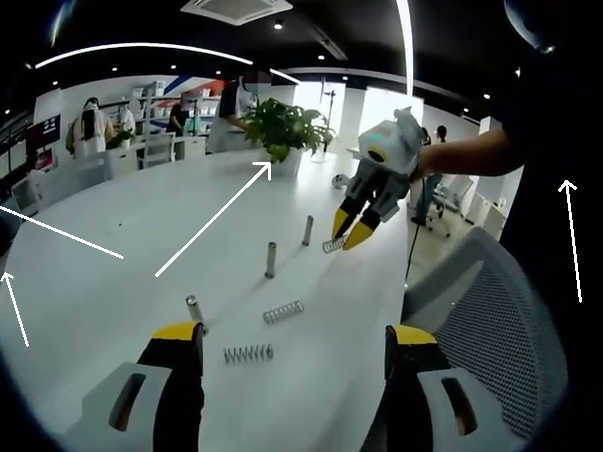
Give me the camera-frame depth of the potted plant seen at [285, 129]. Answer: The range from the camera to the potted plant seen at [285, 129] is 70.5cm.
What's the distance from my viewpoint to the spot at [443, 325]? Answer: The distance between the lens and the spot at [443, 325] is 19.6cm.
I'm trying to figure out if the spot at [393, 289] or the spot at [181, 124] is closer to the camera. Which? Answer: Between the spot at [393, 289] and the spot at [181, 124], the one more in the foreground is the spot at [393, 289].
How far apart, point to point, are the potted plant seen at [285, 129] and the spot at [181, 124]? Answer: The direct distance between the potted plant seen at [285, 129] and the spot at [181, 124] works out to 323.2cm.
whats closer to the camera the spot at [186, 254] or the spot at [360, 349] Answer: Of the spot at [186, 254] and the spot at [360, 349], the one in front from the camera's view is the spot at [360, 349].
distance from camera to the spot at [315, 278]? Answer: The scene depth at the spot at [315, 278] is 30.5cm.
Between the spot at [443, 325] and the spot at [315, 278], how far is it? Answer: The Euclidean distance from the spot at [315, 278] to the spot at [443, 325] measures 20.5cm.
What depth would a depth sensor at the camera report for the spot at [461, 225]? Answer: From the viewpoint of this photo, the spot at [461, 225] is 333.5cm away.
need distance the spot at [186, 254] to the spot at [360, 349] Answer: As the crow flies, the spot at [186, 254] to the spot at [360, 349] is 30.2cm.
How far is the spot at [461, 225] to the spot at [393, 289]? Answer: Taking depth into account, the spot at [461, 225] and the spot at [393, 289] are 445.5cm apart.
